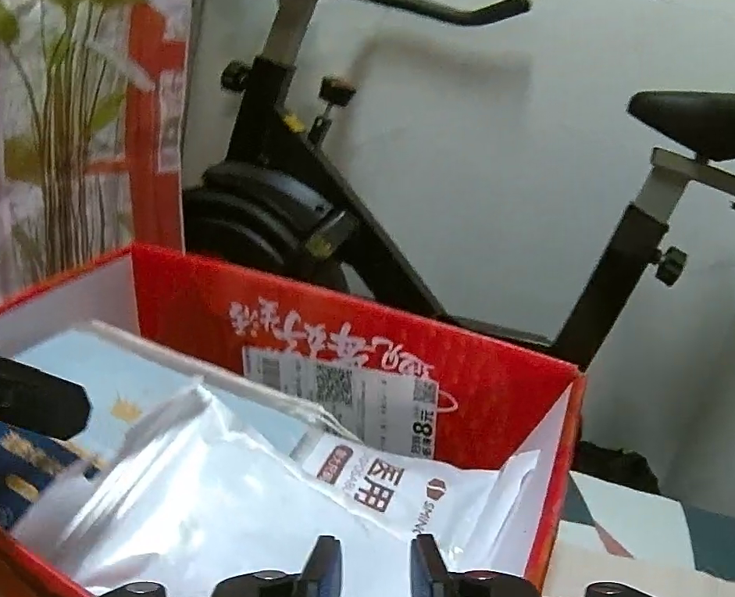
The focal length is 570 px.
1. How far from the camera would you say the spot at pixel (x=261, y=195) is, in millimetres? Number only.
904
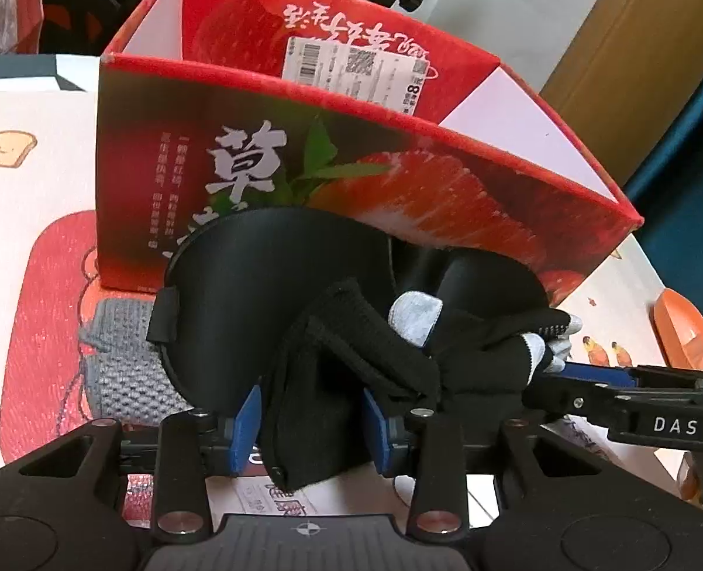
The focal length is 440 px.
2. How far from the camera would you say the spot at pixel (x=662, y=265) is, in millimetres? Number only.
563
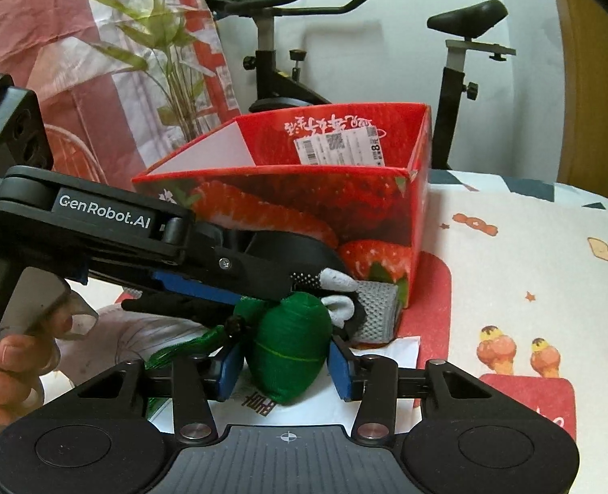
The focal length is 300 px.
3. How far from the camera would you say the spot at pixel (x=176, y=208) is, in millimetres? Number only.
100
